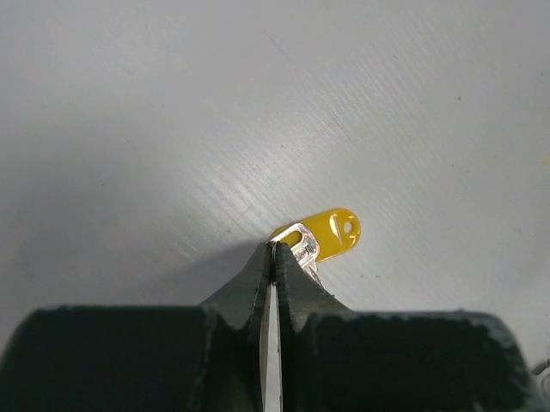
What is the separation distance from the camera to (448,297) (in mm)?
187

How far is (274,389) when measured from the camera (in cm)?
11.1

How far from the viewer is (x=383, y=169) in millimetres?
172

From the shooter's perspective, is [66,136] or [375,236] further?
[375,236]

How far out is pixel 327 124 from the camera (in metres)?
0.162

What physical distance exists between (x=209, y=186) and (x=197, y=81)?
45 mm

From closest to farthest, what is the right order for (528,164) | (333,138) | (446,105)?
(333,138)
(446,105)
(528,164)

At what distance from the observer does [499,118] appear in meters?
0.197

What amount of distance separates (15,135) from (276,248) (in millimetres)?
106

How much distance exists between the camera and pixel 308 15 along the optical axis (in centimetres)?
15.8

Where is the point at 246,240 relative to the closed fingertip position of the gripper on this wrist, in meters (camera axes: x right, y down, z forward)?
(-0.013, -0.004, 0.001)

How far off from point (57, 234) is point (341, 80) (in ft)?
0.464

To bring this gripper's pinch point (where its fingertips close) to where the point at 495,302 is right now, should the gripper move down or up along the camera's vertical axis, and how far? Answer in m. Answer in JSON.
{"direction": "down", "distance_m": 0.037}

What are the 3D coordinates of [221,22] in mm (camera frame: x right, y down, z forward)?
(-24, -81, 145)

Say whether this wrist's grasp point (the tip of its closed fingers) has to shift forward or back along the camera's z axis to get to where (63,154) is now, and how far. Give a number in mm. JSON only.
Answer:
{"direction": "back", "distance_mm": 22}

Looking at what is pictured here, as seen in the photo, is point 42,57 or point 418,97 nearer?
point 42,57

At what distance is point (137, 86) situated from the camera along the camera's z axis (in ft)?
0.444

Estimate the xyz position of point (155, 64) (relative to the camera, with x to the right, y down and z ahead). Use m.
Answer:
(-0.049, -0.059, 0.137)

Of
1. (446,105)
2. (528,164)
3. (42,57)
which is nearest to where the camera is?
(42,57)

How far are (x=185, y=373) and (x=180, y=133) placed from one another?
124 millimetres

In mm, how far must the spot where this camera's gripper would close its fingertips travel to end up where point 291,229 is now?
12

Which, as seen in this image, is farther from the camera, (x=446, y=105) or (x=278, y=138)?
(x=446, y=105)

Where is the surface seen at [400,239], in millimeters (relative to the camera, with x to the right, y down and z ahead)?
(66, 16, 176)

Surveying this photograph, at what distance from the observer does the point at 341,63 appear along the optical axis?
163mm

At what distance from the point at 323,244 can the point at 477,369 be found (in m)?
0.129

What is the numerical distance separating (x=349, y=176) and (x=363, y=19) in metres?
0.079

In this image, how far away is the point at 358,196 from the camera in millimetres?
168
